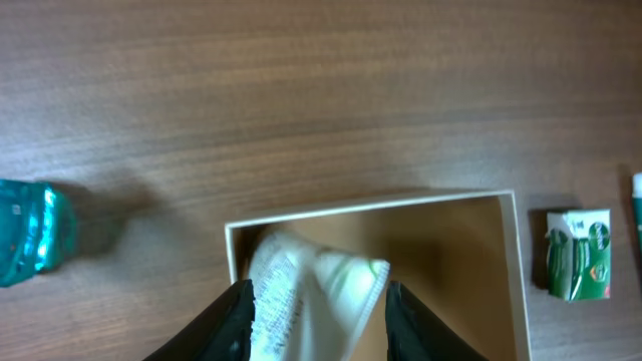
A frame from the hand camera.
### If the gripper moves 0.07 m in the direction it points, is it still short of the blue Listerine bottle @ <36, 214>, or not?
yes

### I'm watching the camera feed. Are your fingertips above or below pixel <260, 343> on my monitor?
above

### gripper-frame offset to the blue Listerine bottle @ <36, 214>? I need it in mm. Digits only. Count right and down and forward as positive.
[-204, 51, 126]

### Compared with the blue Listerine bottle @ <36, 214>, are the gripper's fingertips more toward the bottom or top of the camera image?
bottom

